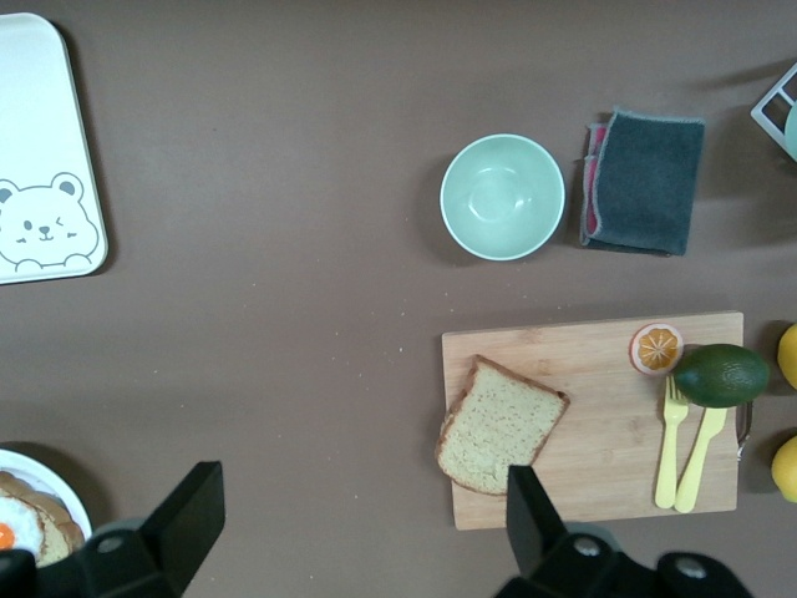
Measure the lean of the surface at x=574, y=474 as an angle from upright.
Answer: 89 deg
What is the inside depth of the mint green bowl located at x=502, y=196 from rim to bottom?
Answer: 43 mm
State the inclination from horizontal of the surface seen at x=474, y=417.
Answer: 0 deg
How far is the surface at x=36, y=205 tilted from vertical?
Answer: 89 deg
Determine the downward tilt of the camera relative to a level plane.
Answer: 81 deg
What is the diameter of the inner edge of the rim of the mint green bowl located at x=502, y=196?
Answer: 110 mm
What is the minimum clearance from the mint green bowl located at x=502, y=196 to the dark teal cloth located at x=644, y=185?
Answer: 30 mm
